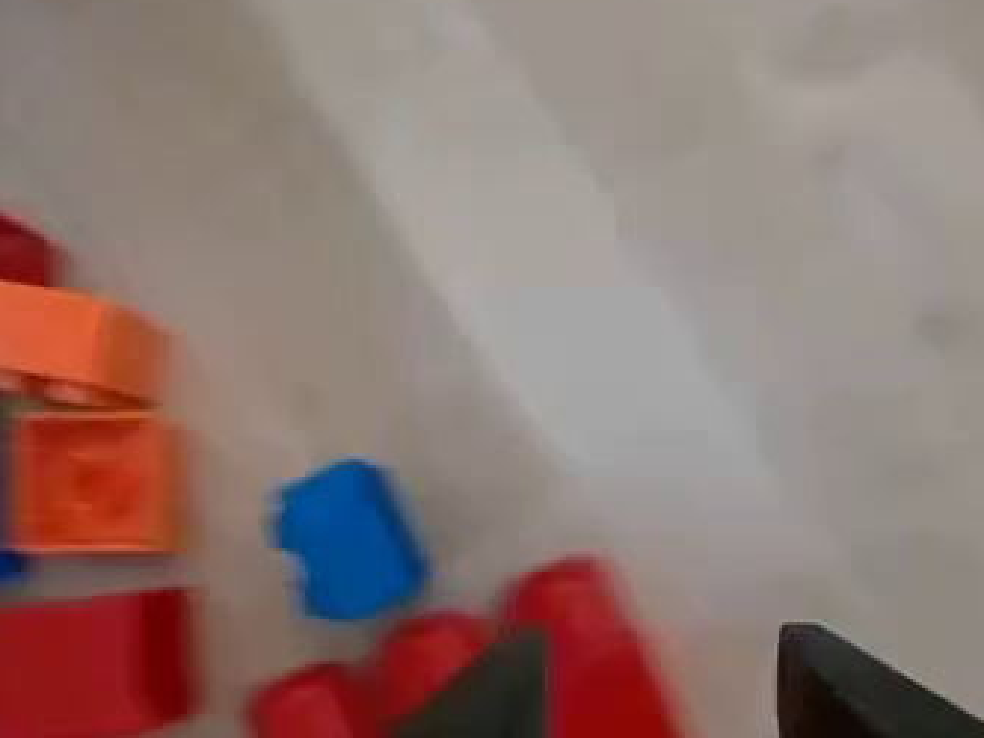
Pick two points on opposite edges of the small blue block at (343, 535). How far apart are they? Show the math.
Physical size ≈ 3.4 cm
Opposite edges: (315, 472), (378, 613)
Size in the image = √((378 - 315)² + (613 - 472)²) = 154 px
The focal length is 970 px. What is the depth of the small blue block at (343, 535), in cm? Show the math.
Depth = focal length · physical size / size in the image = 970 · 3.4 / 154 = 21.4 cm
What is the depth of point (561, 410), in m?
0.236
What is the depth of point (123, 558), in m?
0.236
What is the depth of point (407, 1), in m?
0.241
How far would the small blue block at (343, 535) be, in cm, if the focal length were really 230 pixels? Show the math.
Depth = focal length · physical size / size in the image = 230 · 3.4 / 154 = 5.1 cm
